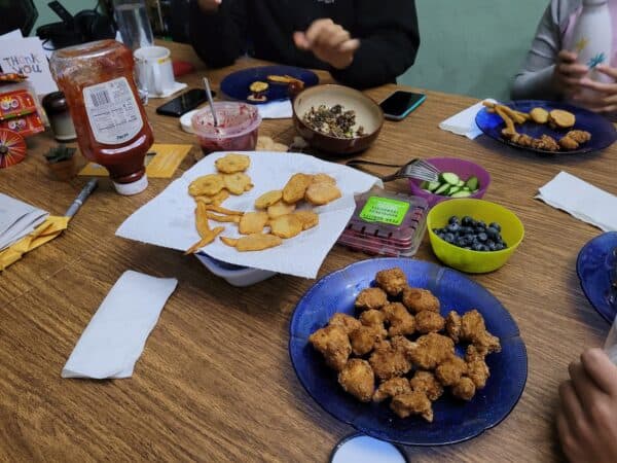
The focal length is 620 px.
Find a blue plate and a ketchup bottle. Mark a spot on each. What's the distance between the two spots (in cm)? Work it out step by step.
Blue plate: at (447, 406), depth ~ 61.7 cm
Ketchup bottle: at (106, 110), depth ~ 84.0 cm
Difference in the image plane ~ 53.3 cm
Depth difference = 84.0 - 61.7 = 22.3 cm
Straight-line distance = sqrt(difference in the image plane**2 + depth difference**2) = sqrt(53.3**2 + 22.3**2) = 57.8 cm
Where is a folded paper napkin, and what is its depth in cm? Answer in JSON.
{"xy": [119, 327], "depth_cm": 70.3}
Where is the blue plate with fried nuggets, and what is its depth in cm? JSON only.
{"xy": [414, 345], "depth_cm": 65.6}
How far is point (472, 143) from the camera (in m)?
1.039
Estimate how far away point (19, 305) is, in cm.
74.4
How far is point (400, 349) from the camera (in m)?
0.654
